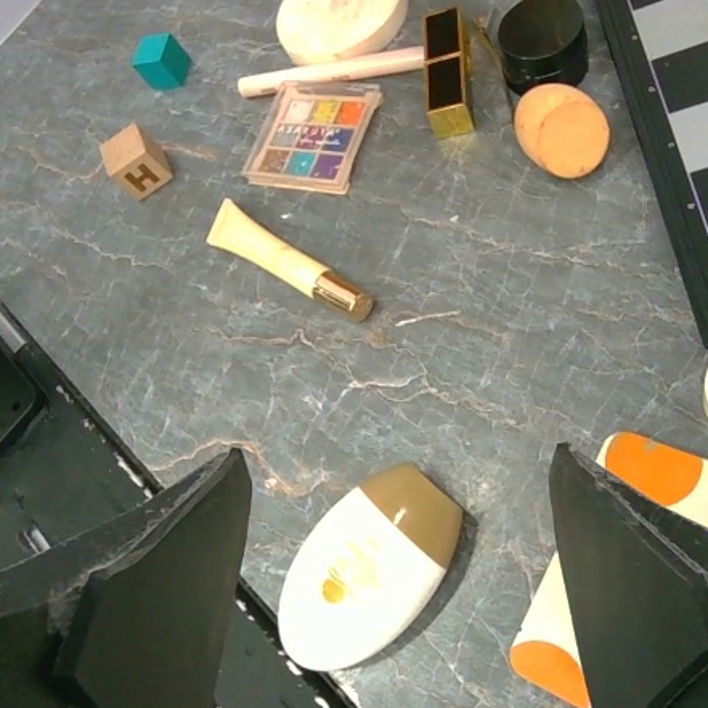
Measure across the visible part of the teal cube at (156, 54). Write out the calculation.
Real span ≈ 3.9 cm
Endpoints: (143, 38), (181, 85)
Apparent span = sqrt((181 - 143)^2 + (85 - 38)^2) = 60 px
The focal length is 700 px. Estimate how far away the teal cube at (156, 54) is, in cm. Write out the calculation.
Depth = focal length * real span / apparent span = 700 * 3.9 / 60 = 45.5 cm
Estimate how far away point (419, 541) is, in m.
0.30
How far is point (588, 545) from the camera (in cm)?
11.8
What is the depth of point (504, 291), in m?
0.35
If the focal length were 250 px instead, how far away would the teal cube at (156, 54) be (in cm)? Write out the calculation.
Depth = focal length * real span / apparent span = 250 * 3.9 / 60 = 16.2 cm
